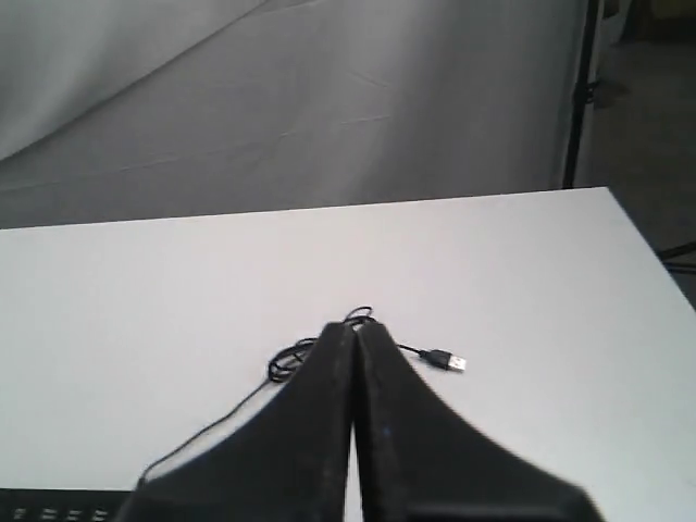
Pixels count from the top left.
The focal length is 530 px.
[request] Lateral shift needed to align the end effector with the keyboard at (37, 502) (cm)? Use a full sentence.
[reply] The lateral shift required before the jaws line up with the keyboard at (37, 502) is 22.0 centimeters to the left.
[request] Quick one: depth of the keyboard at (37, 502) (cm)? Use a full sentence.
[reply] The z-distance from the camera to the keyboard at (37, 502) is 38.5 centimeters.
[request] From the end effector's own viewpoint, up or down to point at the keyboard at (37, 502)? Use a full sentence.
[reply] To be aimed dead at the keyboard at (37, 502), I should move in my camera view down.
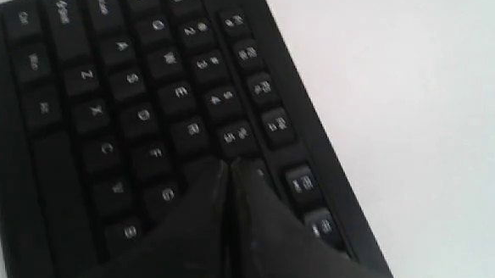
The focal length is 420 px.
[request] Lateral shift needed to align the end effector with the keyboard at (128, 77) (cm)? Use a full sentence.
[reply] The lateral shift required before the jaws line up with the keyboard at (128, 77) is 4.5 centimeters to the left.
[request] Quick one: depth of the keyboard at (128, 77) (cm)? Use a full sentence.
[reply] The z-distance from the camera to the keyboard at (128, 77) is 19.8 centimeters.
[request] From the end effector's own viewpoint, up or down to point at the keyboard at (128, 77)? Use a full sentence.
[reply] To be aimed dead at the keyboard at (128, 77), I should move in my camera view up.
